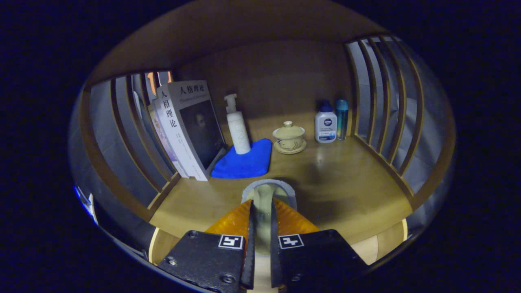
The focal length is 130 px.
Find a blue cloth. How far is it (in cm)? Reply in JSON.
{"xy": [248, 165], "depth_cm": 29.1}
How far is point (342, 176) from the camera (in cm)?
23.2
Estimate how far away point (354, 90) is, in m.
0.264
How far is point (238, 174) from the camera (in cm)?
28.2
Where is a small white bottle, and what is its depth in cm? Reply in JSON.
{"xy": [326, 117], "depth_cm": 31.2}
